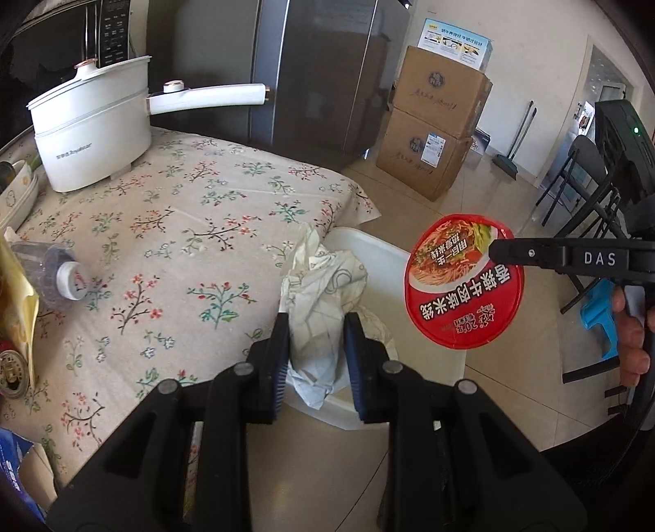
the spot at pixel (458, 288) z-depth (inches) = 7.1
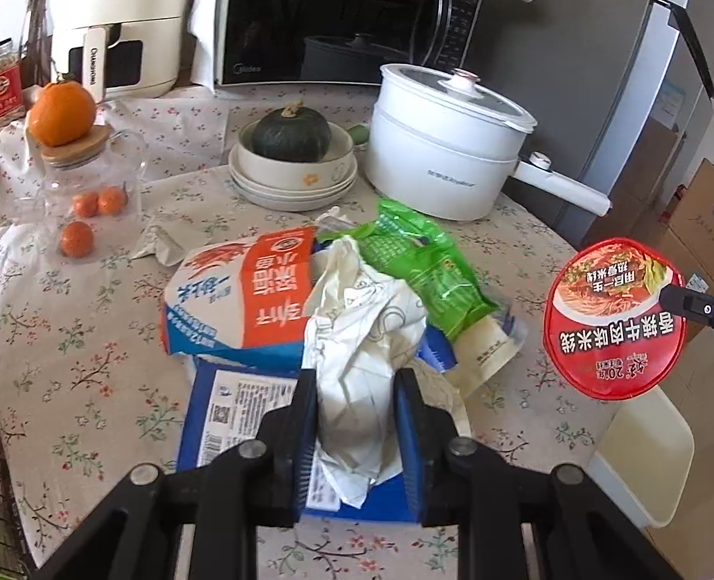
the spot at pixel (423, 445) z-depth (inches) = 3.0
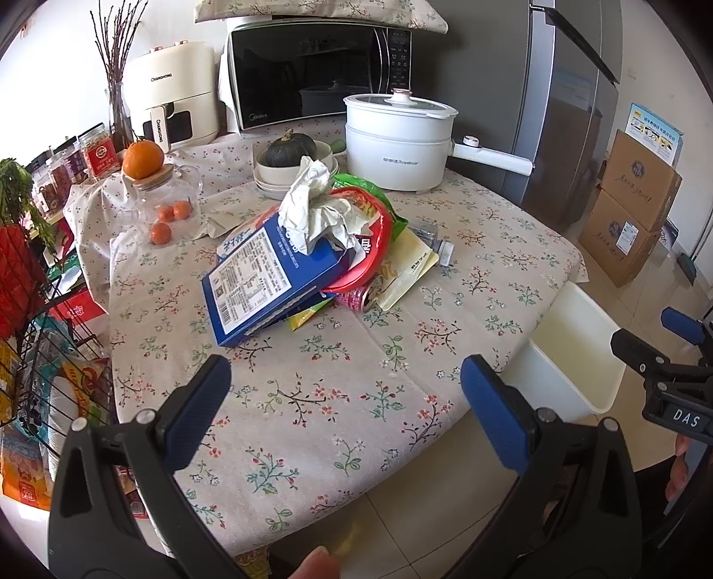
the spot at pixel (263, 58) z-depth (inches) = 16.1
